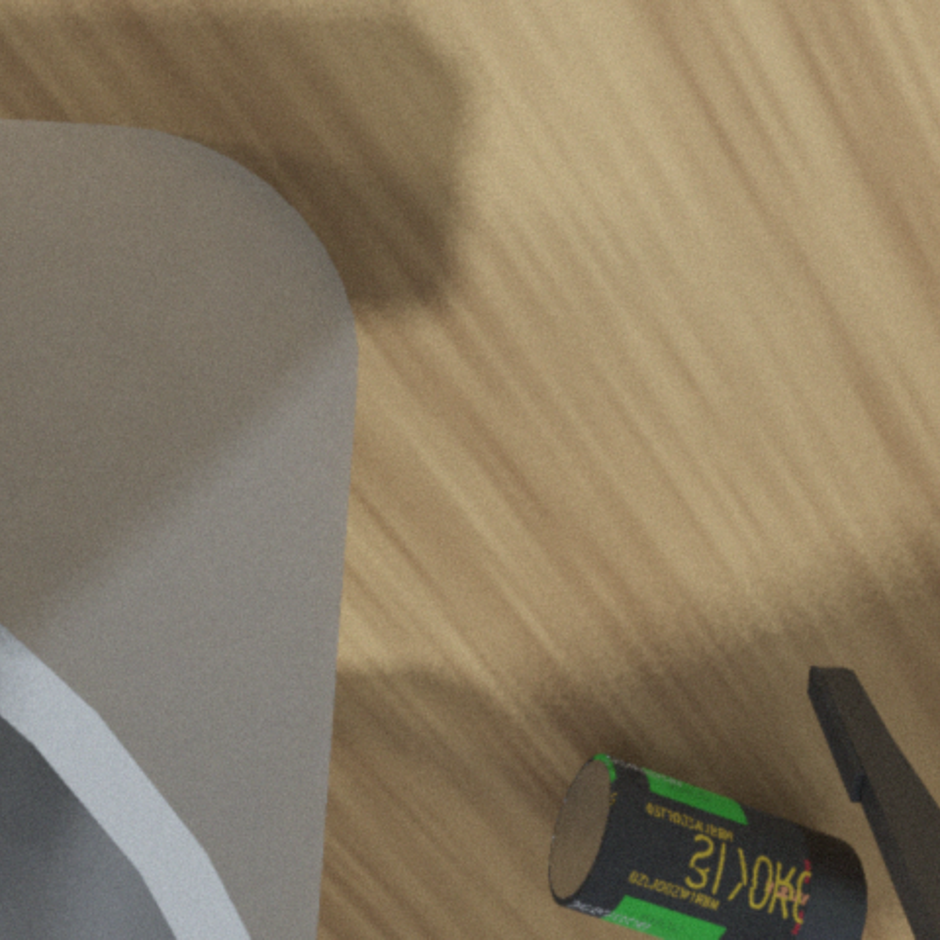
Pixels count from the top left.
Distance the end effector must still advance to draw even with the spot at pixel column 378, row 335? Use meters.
Around 0.014 meters to go.
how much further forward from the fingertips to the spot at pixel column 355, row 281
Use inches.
0.5 inches more.
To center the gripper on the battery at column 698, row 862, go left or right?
Right for the battery at column 698, row 862.
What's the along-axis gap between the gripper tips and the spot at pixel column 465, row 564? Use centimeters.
1.4 centimeters or so.
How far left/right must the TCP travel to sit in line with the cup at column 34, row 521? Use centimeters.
1.3 centimeters to the left, more or less.
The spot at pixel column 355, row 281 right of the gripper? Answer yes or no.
No.
